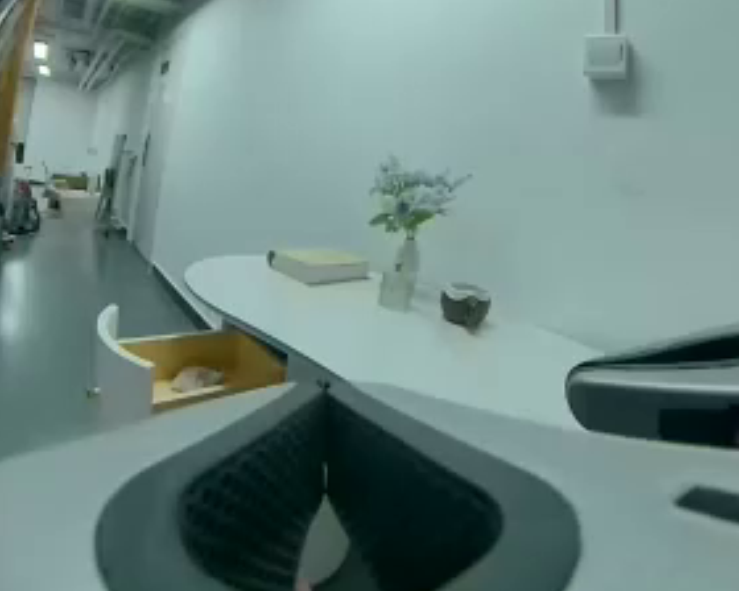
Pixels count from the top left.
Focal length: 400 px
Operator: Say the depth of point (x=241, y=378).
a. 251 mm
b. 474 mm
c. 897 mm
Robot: c.
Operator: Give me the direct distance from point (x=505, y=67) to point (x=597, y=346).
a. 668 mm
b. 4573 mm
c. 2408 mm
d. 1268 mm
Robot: a.
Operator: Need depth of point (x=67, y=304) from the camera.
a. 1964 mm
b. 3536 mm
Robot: a.
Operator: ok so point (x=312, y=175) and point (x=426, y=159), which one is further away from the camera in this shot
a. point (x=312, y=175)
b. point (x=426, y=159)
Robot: a.
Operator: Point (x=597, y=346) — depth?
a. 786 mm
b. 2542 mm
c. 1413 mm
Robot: a.
